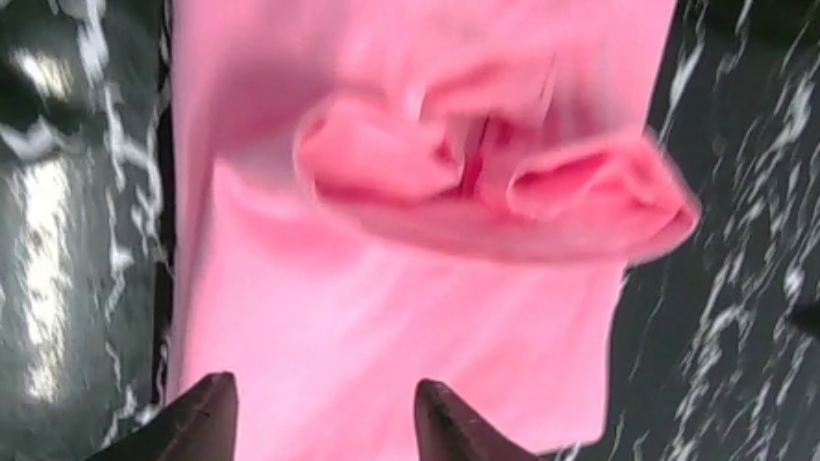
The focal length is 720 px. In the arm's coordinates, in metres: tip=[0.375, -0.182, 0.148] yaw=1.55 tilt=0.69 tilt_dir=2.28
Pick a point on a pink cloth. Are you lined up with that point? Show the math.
Pink cloth: at (419, 32)
Spot straight below the gripper: (128, 218)
Offset right in the picture: about 0.100 m
Offset up in the picture: about 0.061 m
Picture right, in the arm's axes = (cos(yaw), sin(yaw)) = (cos(1.55), sin(1.55)) = (0.021, 1.000)
Picture up, in the arm's axes = (-sin(yaw), cos(yaw)) = (-1.000, 0.021)
Move = offset right * picture right + offset up * picture up = 0.100 * (0.021, 1.000) + 0.061 * (-1.000, 0.021) = (-0.059, 0.101) m
Goal = tip + move = (0.375, -0.182) + (-0.059, 0.101) = (0.316, -0.081) m
Distance to move = sqrt((-0.059)^2 + 0.101^2) = 0.117 m
Lined up (within 0.02 m)? 0.117 >= 0.02, so no
